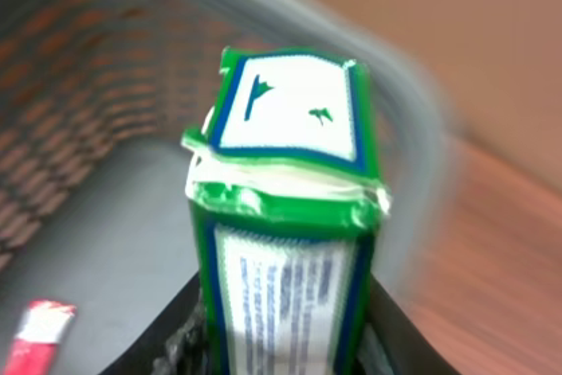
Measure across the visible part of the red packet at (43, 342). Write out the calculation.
Actual size ~ 3.7 cm
Opposite edges: (19, 331), (57, 349)
Apparent size = sqrt((57 - 19)**2 + (349 - 331)**2) = 42 px
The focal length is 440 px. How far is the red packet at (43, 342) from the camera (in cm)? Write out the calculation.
Distance from the camera = focal length * actual size / apparent size = 440 * 3.7 / 42 = 38.8 cm
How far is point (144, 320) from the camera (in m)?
0.407
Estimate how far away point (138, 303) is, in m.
0.415
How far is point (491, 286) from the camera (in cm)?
52.7
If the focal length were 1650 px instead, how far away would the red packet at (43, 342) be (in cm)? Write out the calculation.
Distance from the camera = focal length * actual size / apparent size = 1650 * 3.7 / 42 = 145.4 cm
